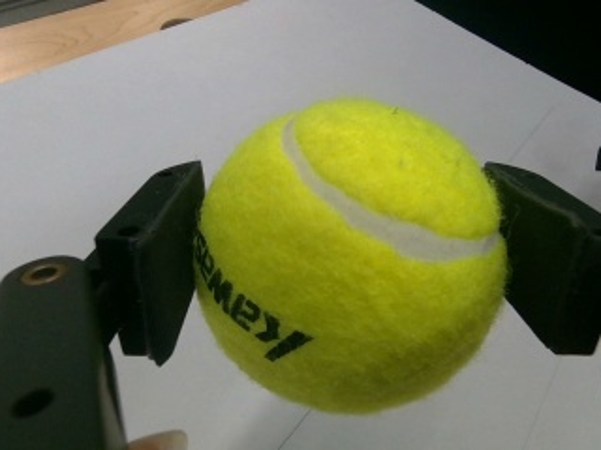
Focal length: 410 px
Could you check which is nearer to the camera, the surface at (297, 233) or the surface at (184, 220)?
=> surface at (297, 233)
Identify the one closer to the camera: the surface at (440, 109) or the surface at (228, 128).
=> surface at (228, 128)
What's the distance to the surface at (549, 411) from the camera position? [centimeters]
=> 21.0
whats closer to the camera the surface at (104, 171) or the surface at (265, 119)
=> surface at (104, 171)
